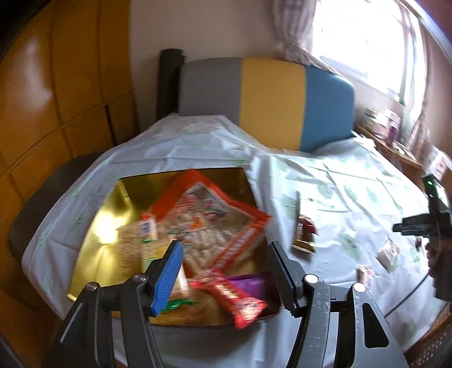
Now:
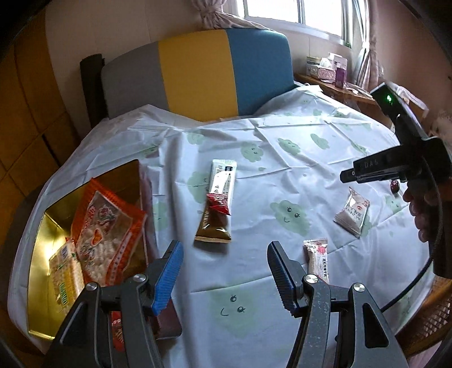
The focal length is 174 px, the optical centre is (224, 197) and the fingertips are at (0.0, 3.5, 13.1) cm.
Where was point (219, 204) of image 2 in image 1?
[311, 225]
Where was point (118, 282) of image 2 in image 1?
[226, 268]
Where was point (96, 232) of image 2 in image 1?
[197, 219]
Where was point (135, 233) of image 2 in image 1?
[258, 230]
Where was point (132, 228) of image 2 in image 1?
[254, 225]
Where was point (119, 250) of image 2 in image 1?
[236, 241]
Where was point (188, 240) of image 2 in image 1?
[285, 246]
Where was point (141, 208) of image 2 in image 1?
[260, 212]
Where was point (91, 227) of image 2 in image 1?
[189, 213]
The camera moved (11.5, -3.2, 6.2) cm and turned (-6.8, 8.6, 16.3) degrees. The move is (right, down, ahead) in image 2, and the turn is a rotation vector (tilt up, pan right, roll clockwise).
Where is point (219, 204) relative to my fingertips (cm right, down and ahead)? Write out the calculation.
Same point in image 1: (311, 225)
Lens distortion: too large to triangulate
Estimated depth ≈ 22.2 cm
Right of the camera = (x − centre x) × depth / focal length = (219 − 224) × 22.2 / 174 = -0.6 cm
Down from the camera = (y − centre y) × depth / focal length = (204 − 197) × 22.2 / 174 = 0.9 cm
From the fingertips = (right, down, depth) − fingertips = (-0.6, 0.9, 22.2) − (0.0, 3.5, 13.1) = (-0.6, -2.6, 9.1) cm
Between the fingers? no
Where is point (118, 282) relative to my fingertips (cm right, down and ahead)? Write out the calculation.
Same point in image 1: (226, 268)
Lens distortion: too large to triangulate
Estimated depth ≈ 15.6 cm
Right of the camera ≈ -12.2 cm
Down from the camera ≈ 9.8 cm
From the fingertips = (right, down, depth) − fingertips = (-12.2, 9.8, 15.6) − (0.0, 3.5, 13.1) = (-12.2, 6.3, 2.5) cm
Between the fingers? no
